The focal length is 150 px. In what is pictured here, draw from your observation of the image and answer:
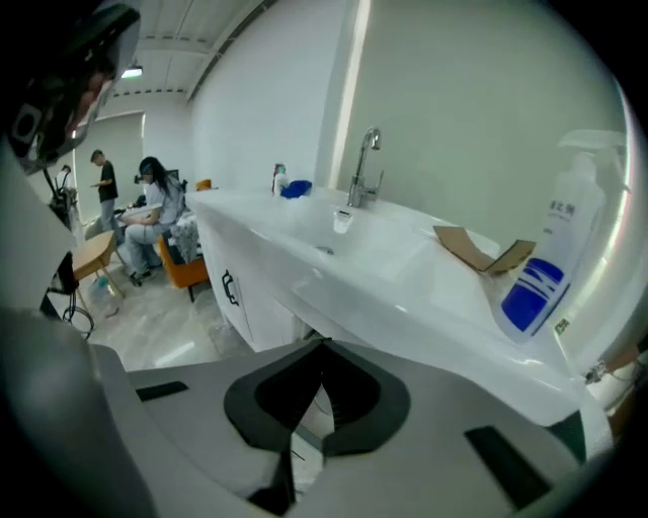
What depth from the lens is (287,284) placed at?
16.4 cm

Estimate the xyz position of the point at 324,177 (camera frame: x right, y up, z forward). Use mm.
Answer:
(7, 448, 726)

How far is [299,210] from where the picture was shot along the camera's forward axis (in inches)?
23.44

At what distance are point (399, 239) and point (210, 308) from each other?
1.227 metres

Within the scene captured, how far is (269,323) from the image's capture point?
34.9cm

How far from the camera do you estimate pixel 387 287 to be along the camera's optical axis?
0.116 m

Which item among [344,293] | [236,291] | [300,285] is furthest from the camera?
[236,291]

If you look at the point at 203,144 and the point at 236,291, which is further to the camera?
the point at 203,144

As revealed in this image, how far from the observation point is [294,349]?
8.8 cm

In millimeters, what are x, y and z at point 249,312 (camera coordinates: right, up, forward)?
(-225, -148, 426)

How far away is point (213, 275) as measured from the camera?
62.1cm

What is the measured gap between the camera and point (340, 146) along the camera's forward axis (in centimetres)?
68.7

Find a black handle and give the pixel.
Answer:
(230,288)

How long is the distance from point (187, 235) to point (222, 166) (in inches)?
39.33

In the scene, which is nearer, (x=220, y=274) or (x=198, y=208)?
(x=198, y=208)

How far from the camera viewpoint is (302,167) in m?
0.694

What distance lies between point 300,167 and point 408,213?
0.573 m

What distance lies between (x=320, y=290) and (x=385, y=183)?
731 mm
